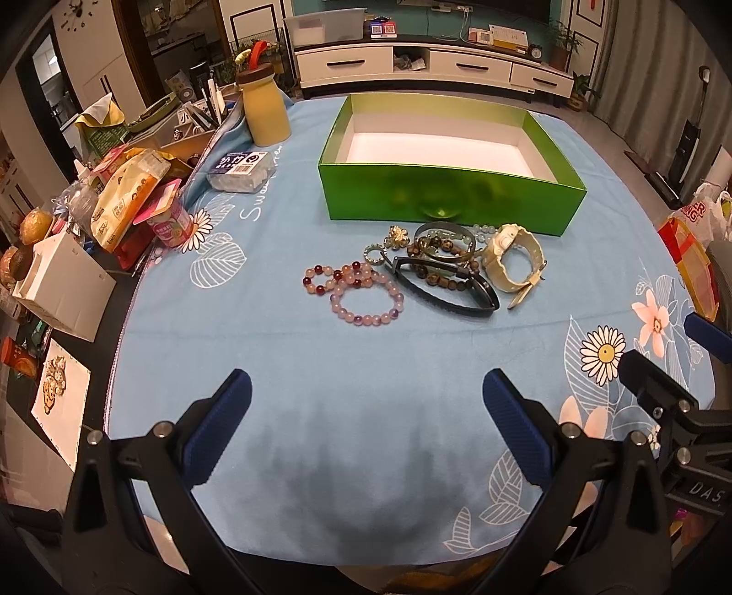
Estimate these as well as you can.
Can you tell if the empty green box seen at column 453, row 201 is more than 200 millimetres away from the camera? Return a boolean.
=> true
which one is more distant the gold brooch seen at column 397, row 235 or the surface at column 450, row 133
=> the surface at column 450, row 133
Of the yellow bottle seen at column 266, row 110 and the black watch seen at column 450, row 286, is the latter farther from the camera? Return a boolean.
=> false
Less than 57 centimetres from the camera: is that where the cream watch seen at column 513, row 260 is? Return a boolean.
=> true
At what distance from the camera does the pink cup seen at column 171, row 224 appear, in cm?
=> 27.7 centimetres
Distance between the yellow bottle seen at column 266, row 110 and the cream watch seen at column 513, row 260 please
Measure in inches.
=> 16.2 inches
